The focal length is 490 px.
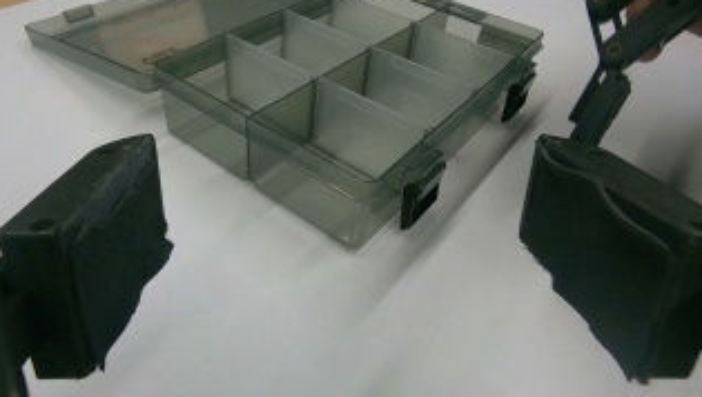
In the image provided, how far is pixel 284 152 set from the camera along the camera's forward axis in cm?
19.7

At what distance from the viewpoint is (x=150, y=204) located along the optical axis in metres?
0.091

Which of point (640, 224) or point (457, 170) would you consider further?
point (457, 170)

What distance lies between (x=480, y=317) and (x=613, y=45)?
0.382 ft

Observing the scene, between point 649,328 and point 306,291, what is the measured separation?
0.135 meters

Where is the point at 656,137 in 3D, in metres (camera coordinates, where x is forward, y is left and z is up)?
(0.313, -0.188, 0.038)

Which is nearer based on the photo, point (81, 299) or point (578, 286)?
point (81, 299)

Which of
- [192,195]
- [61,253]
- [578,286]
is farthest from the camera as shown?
[192,195]

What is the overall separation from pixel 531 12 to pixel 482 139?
223 mm

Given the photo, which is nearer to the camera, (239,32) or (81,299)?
(81,299)

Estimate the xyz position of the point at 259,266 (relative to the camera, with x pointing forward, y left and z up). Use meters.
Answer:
(0.200, 0.038, -0.028)

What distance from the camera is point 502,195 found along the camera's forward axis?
9.99 inches

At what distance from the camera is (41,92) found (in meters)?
0.267

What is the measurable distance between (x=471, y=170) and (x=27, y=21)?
1.063 feet

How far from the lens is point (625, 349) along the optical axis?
0.082m

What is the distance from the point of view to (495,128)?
299mm

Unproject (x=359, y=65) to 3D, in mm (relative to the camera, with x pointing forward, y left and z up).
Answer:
(265, -4, 73)

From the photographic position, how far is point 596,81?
0.661ft

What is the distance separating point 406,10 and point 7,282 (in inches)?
12.66

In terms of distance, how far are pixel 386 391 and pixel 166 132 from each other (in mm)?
175

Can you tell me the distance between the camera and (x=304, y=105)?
23.7cm

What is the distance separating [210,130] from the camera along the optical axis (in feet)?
0.753

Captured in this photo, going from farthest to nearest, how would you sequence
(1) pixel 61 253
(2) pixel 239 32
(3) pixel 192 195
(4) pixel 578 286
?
(2) pixel 239 32, (3) pixel 192 195, (4) pixel 578 286, (1) pixel 61 253
